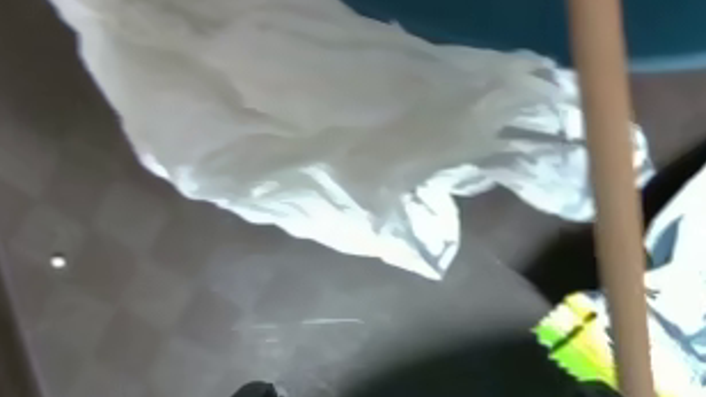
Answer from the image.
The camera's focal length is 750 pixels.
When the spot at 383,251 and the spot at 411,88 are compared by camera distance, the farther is the spot at 383,251.
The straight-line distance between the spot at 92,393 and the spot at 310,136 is 0.080 m.
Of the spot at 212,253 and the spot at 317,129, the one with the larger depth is the spot at 212,253.
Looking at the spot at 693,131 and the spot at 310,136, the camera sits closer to the spot at 310,136.
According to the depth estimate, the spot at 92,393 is 0.168 m from the camera.
